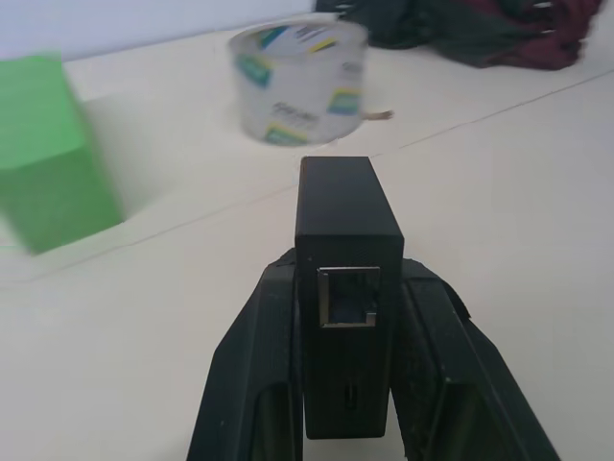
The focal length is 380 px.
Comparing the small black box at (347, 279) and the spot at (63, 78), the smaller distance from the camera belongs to the small black box at (347, 279).
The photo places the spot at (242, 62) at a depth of 246 millimetres.
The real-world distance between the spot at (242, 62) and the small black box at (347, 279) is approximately 218 millimetres.
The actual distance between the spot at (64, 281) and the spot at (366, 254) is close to 170 millimetres.
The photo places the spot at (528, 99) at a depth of 293 millimetres.
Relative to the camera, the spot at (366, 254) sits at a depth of 69 millimetres.
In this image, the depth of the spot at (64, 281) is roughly 181 millimetres.
